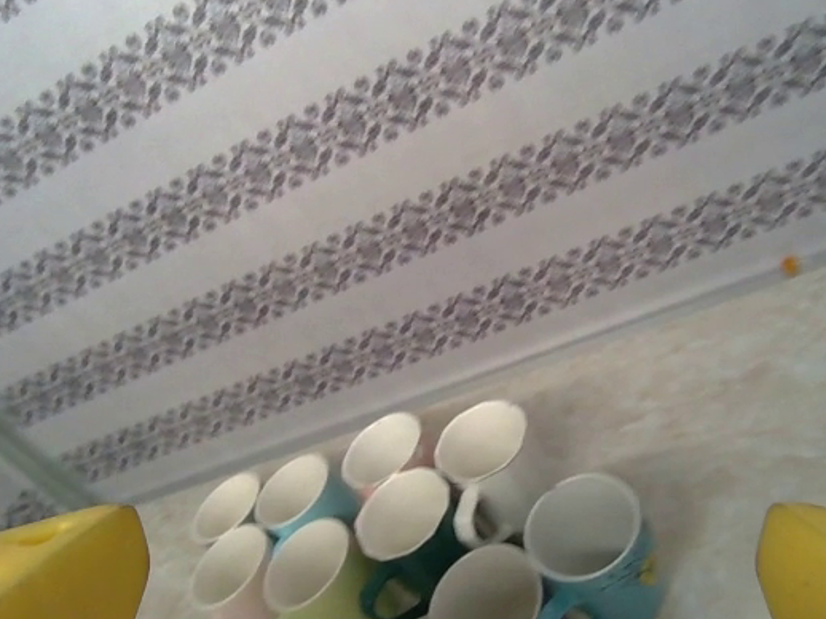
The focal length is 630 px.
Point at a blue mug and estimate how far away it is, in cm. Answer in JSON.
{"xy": [587, 538], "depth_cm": 46.7}
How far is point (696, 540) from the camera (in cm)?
48.8
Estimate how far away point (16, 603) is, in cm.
6.7
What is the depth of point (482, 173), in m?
0.661
